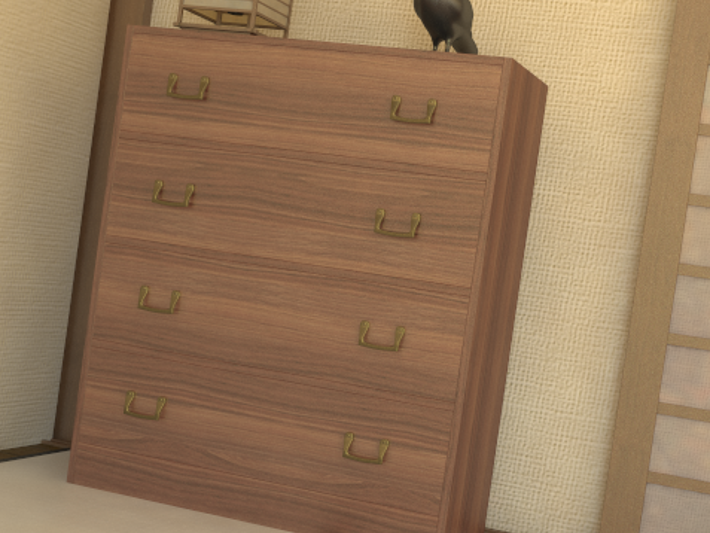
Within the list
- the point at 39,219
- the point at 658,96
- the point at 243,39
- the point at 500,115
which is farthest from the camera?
the point at 39,219

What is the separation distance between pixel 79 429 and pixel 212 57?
101cm

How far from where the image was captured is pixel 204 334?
3296 millimetres

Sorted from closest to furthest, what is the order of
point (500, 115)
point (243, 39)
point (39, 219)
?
point (500, 115) < point (243, 39) < point (39, 219)

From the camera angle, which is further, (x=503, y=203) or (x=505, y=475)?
(x=505, y=475)

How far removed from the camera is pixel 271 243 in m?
3.24

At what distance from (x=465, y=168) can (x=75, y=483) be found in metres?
1.30

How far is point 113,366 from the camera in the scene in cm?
338

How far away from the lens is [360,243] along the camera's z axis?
3.16m

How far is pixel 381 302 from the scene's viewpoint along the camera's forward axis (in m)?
3.14

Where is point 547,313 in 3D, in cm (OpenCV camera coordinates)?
(52, 13, 359)

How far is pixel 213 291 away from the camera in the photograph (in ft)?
10.8

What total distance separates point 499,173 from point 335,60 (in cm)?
49

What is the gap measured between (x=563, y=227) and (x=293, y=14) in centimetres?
102

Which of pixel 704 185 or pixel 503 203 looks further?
pixel 704 185

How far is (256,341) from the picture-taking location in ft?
10.7

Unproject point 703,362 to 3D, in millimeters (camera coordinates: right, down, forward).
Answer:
(888, 245, 3346)

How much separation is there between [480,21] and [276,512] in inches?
57.9

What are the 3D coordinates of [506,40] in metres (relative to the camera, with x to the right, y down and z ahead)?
(0.42, -0.62, 3.66)

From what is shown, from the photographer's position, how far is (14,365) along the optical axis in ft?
12.5

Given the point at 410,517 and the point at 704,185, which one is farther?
the point at 704,185

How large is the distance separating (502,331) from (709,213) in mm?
611

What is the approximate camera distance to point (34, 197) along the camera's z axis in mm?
3791
